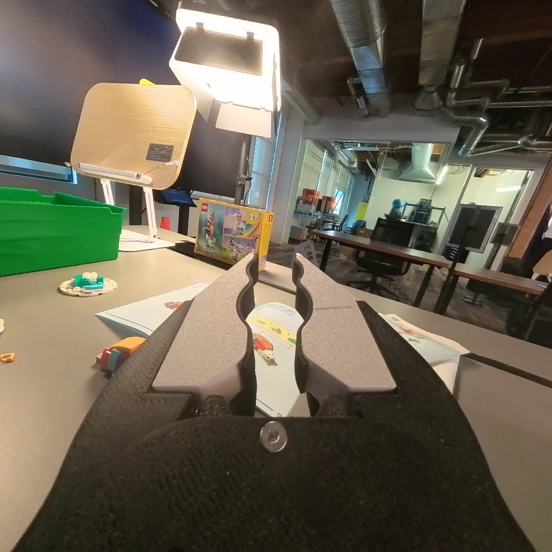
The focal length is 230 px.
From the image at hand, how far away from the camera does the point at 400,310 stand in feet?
1.541

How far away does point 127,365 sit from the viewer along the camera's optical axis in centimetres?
7.0

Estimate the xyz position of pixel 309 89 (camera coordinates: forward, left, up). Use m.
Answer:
(4.509, -0.658, 3.630)

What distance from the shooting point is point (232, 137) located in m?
2.016

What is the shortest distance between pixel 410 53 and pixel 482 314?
147.37 inches

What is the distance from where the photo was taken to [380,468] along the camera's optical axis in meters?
0.045

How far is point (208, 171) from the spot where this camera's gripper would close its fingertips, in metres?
2.061

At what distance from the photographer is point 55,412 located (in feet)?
0.518

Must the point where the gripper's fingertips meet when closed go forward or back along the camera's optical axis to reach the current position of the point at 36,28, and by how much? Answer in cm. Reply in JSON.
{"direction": "forward", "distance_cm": 85.4}

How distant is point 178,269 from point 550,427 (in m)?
0.555

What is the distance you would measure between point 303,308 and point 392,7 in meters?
4.343

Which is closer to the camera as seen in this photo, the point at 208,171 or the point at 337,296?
the point at 337,296

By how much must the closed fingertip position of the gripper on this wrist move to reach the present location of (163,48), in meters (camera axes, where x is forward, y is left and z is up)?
(1.239, 0.675, 1.356)

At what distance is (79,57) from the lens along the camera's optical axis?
3.722 ft

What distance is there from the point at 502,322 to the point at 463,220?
90.13 inches

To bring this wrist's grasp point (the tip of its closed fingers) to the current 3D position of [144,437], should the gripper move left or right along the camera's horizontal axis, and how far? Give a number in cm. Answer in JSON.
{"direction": "left", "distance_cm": 3.0}

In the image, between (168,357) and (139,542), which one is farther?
(168,357)

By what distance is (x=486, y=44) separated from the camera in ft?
9.376

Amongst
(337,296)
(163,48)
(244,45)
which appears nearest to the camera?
(337,296)

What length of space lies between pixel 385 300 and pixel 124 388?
534 mm

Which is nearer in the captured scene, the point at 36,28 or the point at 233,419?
the point at 233,419

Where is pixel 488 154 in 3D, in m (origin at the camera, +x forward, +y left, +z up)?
(4.377, -4.024, 2.301)

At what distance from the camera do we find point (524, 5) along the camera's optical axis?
241.6cm

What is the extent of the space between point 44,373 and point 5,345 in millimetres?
60

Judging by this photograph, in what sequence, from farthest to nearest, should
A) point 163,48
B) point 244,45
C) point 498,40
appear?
point 498,40 > point 163,48 > point 244,45

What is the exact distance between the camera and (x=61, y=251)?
37.0cm

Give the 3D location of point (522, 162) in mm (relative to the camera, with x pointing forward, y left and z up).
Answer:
(4160, -4433, 2048)
